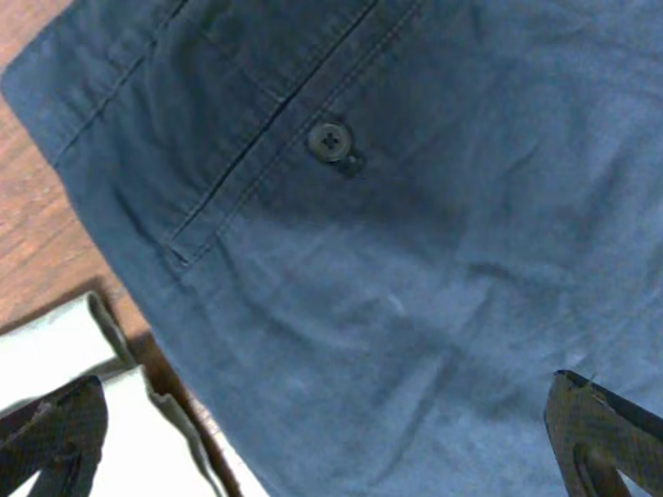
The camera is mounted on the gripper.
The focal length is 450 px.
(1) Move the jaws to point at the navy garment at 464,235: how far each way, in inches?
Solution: right by 2.0 inches / up by 0.3 inches
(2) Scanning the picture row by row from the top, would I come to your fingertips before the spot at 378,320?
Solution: no
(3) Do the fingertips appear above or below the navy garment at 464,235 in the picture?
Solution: below
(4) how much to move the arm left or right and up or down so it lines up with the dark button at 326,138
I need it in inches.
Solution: right by 0.0 inches / up by 1.5 inches
